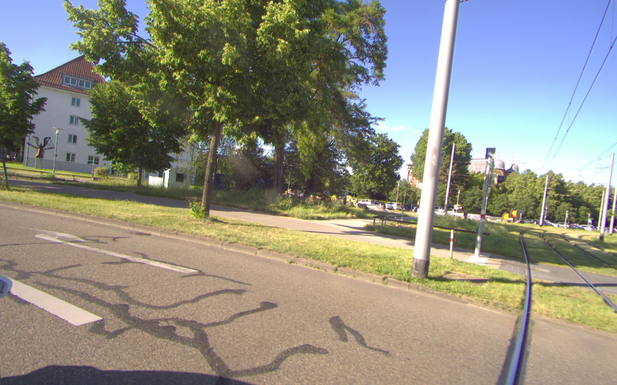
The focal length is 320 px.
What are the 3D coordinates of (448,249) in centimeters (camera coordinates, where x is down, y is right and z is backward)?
(185, 543, -1247)

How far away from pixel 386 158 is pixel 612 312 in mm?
68952

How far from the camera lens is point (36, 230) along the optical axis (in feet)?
23.4

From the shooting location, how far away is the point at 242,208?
17717 mm

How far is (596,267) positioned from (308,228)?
39.7 ft

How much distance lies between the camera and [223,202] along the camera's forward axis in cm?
1845

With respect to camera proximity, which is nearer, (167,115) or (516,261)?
(167,115)

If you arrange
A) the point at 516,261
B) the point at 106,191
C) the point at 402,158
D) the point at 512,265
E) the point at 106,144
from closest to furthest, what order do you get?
the point at 512,265
the point at 516,261
the point at 106,191
the point at 106,144
the point at 402,158

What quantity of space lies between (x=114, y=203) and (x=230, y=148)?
12.2 m

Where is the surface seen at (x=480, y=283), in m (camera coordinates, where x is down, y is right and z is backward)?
(1.80, 3.86, -7.15)

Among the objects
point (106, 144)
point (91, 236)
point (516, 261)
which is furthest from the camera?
point (106, 144)

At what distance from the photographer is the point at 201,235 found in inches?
327

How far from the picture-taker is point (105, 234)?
25.2 ft

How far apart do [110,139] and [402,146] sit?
209 ft

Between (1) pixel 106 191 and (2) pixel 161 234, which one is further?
(1) pixel 106 191

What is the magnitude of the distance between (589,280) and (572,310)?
5471 millimetres

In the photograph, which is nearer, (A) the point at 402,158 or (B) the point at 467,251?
(B) the point at 467,251

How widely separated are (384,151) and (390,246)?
6292 cm

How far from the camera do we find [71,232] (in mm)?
7325

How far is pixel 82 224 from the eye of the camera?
8.55 m

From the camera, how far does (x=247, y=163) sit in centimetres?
2825

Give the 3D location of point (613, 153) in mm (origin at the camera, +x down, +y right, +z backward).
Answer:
(-4616, 30483, -31870)

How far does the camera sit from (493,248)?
13812mm
